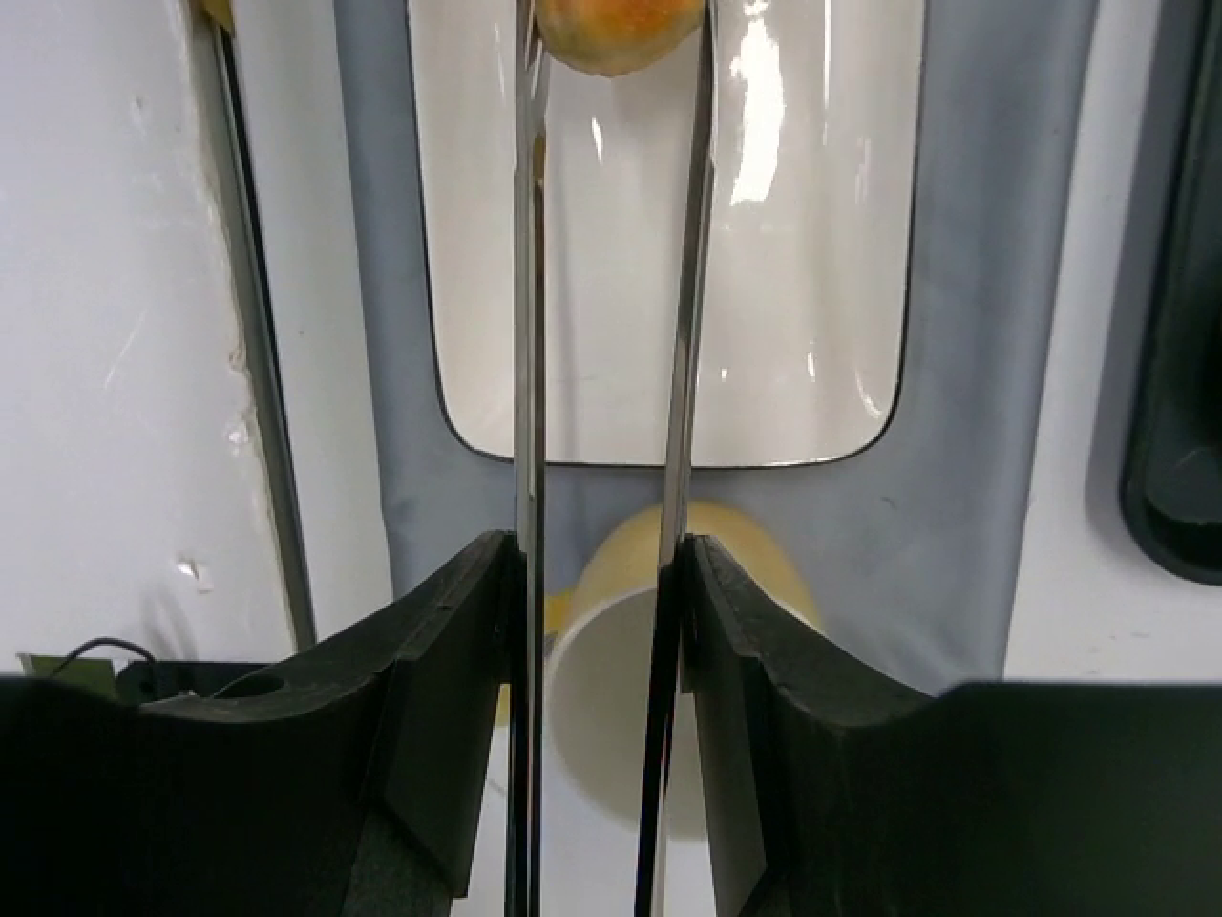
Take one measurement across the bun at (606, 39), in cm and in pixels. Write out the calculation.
Real span ~ 3.6 cm
Edge pixels: (539, 39), (686, 39)
Apparent span = 686 - 539 = 147 px
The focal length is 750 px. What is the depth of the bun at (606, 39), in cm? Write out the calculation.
Distance = focal length * real span / apparent span = 750 * 3.6 / 147 = 18.4 cm
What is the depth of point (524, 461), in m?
0.257
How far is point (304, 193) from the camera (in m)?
0.270
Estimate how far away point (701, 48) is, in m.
0.228
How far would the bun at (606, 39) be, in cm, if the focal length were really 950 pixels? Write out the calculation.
Distance = focal length * real span / apparent span = 950 * 3.6 / 147 = 23.3 cm
